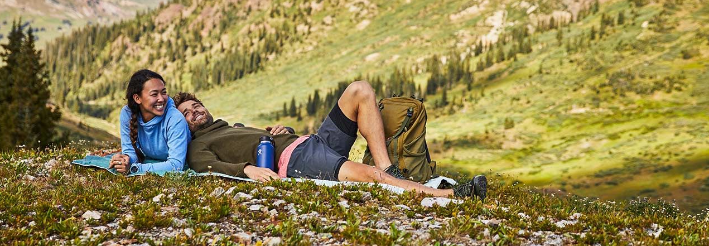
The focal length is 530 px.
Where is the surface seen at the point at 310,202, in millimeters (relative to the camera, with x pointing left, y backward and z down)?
(657, -8040, 1194)

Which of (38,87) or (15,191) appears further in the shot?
(38,87)

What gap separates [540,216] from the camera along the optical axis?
26.2 feet

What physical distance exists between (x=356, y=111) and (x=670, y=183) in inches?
2732

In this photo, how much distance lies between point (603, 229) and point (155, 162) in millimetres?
8734

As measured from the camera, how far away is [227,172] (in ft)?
32.4

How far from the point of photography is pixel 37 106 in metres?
59.5

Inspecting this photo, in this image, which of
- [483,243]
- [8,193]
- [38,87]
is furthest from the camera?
[38,87]

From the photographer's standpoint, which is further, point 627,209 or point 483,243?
point 627,209

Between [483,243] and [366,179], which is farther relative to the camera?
[366,179]

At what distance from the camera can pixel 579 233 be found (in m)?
7.27

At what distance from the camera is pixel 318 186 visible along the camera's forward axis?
358 inches

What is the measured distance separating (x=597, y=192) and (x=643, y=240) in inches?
2729

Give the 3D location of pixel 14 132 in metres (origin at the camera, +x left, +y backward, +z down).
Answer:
(34.03, -54.75, 0.95)

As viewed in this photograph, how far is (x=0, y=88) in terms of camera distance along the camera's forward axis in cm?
6218

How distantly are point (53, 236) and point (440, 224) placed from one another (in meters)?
5.02

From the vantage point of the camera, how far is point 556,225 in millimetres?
7518

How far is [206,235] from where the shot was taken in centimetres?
687

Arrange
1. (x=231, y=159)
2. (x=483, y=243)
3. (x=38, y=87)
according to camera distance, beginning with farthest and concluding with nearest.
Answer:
(x=38, y=87) > (x=231, y=159) > (x=483, y=243)

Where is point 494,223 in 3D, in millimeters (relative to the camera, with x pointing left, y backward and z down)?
(-1965, -7449, 1408)

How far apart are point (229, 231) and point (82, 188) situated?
11.3 ft

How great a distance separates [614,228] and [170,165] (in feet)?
25.0

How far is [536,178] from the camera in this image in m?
78.0
